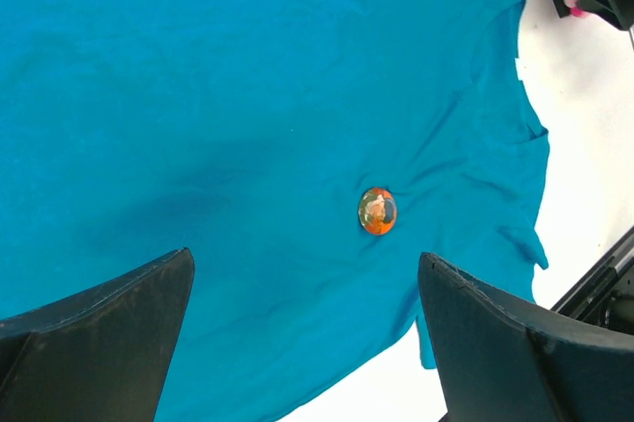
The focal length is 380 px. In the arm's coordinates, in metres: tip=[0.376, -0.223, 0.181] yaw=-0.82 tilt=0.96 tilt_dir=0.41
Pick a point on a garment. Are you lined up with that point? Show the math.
Garment: at (175, 123)
Going straight down, the gripper lands at: (222, 236)
Gap right in the image ≈ -0.035 m
Gap up in the image ≈ 0.085 m
Image right, in the arm's axes = (cos(yaw), sin(yaw)) = (cos(-0.82), sin(-0.82)) = (0.682, -0.731)
Image up, in the arm's axes = (-sin(yaw), cos(yaw)) = (0.731, 0.682)
Move = gap right × image right + gap up × image up = -0.035 × (0.682, -0.731) + 0.085 × (0.731, 0.682) = (0.038, 0.084) m
New position = tip + move = (0.376, -0.223) + (0.038, 0.084) = (0.414, -0.139) m
Distance to move = √(0.038² + 0.084²) = 0.092 m
Lined up (within 0.02 m)? 0.092 ≥ 0.02, so no
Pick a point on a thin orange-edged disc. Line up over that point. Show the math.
Thin orange-edged disc: at (378, 207)
Going straight down, the gripper lands at: (222, 236)
Gap right in the image ≈ 0.141 m
Gap up in the image ≈ 0.025 m
Image right, in the arm's axes = (cos(yaw), sin(yaw)) = (cos(-0.82), sin(-0.82)) = (0.682, -0.731)
Image up, in the arm's axes = (-sin(yaw), cos(yaw)) = (0.731, 0.682)
Move = gap right × image right + gap up × image up = 0.141 × (0.682, -0.731) + 0.025 × (0.731, 0.682) = (0.114, -0.086) m
New position = tip + move = (0.376, -0.223) + (0.114, -0.086) = (0.490, -0.309) m
Distance to move = √(0.114² + (-0.086)²) = 0.143 m
Lined up to begin with (within 0.02 m)? 0.143 ≥ 0.02, so no
